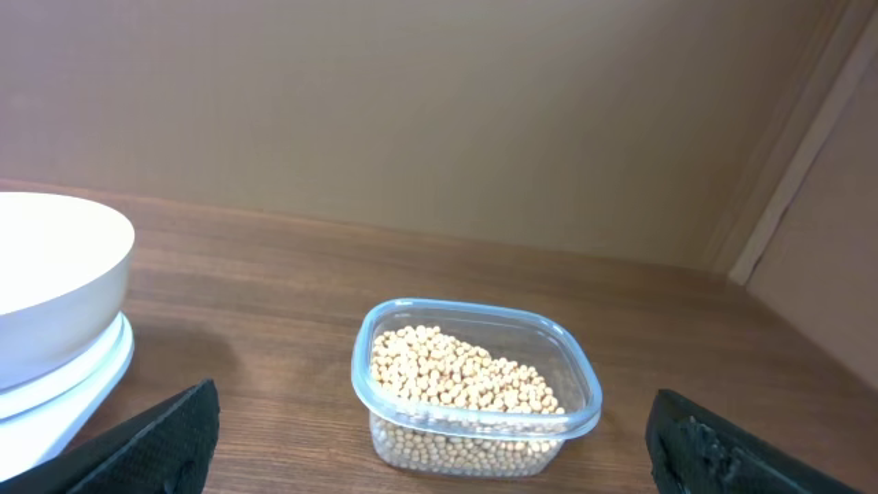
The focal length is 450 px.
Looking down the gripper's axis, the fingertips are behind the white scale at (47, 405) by 0.122 metres.
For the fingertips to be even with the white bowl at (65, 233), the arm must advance 0.225 metres.
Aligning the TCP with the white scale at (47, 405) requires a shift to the left.
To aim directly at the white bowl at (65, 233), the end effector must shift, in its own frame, down.
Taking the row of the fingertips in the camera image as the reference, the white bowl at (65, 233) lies above it.
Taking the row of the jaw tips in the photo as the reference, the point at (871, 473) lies below it.
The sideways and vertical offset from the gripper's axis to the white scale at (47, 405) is 0.227 metres to the left and 0.121 metres down.
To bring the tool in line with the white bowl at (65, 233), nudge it left.
